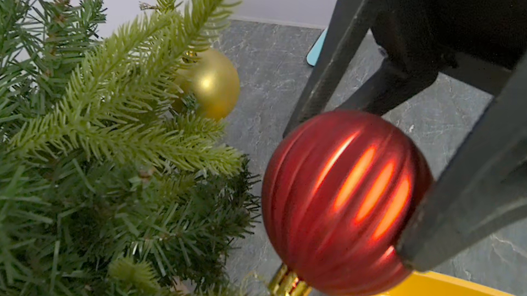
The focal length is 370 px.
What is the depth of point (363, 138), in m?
0.101
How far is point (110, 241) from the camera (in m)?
0.167
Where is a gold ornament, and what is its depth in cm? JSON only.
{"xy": [209, 79], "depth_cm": 27.2}
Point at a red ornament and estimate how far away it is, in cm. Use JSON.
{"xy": [348, 178], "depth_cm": 9.7}
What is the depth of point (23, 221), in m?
0.122
